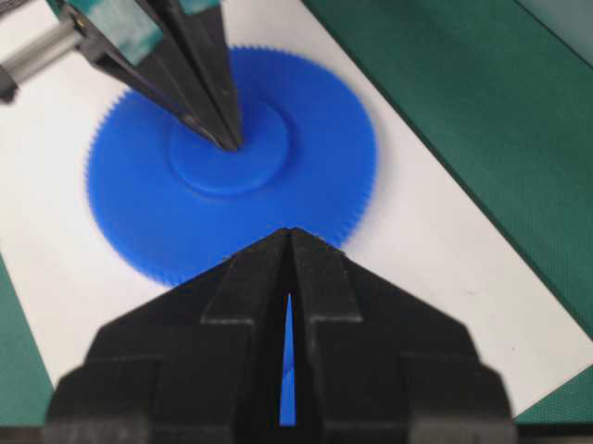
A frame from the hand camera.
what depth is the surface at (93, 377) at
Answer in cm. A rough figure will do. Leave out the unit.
7
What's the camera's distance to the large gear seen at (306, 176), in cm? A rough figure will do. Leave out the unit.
31
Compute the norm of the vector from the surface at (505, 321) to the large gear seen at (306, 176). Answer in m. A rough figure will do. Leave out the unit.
0.12
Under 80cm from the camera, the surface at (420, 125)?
yes
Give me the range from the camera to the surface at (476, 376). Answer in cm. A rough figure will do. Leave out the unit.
8
